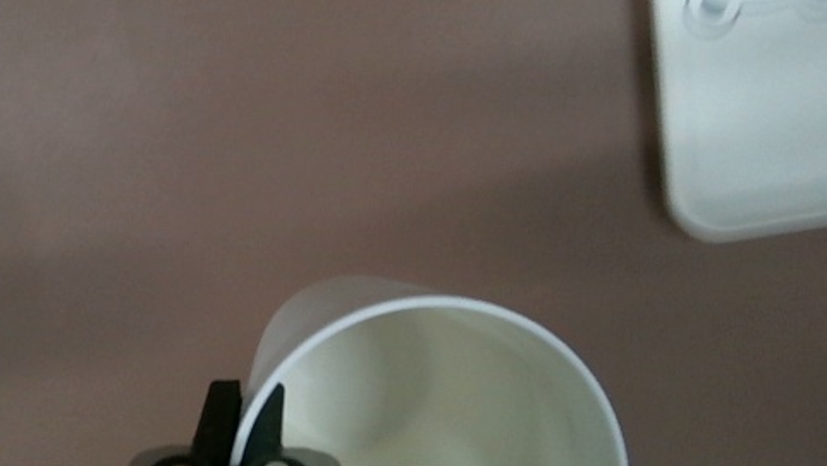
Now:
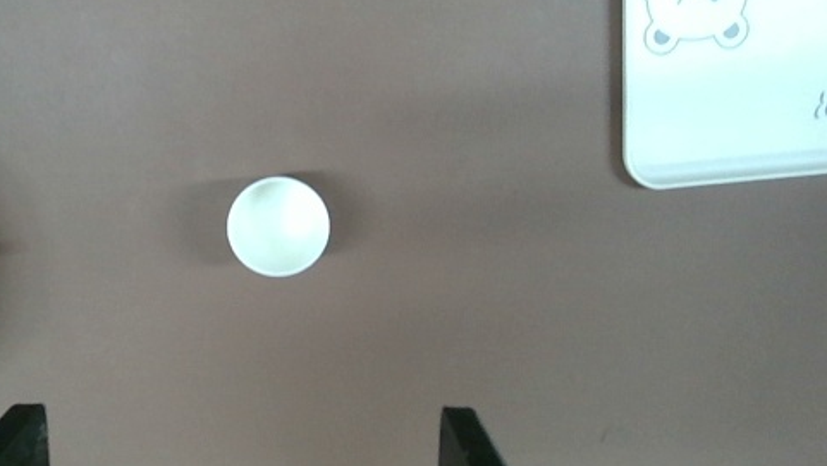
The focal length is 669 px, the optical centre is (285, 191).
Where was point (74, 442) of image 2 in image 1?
out of view
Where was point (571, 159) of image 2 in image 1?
[586, 199]
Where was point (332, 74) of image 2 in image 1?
[214, 102]
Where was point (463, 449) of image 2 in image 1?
on the gripper
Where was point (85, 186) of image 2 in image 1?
out of view
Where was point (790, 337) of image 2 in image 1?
out of view
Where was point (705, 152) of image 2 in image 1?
[794, 174]
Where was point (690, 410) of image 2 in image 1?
out of view
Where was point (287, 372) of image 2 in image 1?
out of view
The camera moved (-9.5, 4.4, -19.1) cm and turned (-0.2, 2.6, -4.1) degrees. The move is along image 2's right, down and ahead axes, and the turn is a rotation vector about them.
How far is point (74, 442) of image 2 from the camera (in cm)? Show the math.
In image 1: out of view, so can't triangulate
Depth by eye ~ 62.0 cm
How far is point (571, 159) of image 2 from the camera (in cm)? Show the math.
In image 1: (586, 199)
Lens distortion: small
Corrected for the turn = (586, 199) rotated by (0.2, -2.6, 4.1) degrees = (549, 217)
Parallax in y = 217 - 159 = 58 px
Pixels from centre = 217 - 191 = 26 px
Depth = (focal length * move down - pixels from centre * move ahead) / parallax = (669 * 4.4 - 26 * (-19.1)) / 58 = (2943.6 - (-496.6)) / 58 = 3440.2 / 58 = 59.3 cm
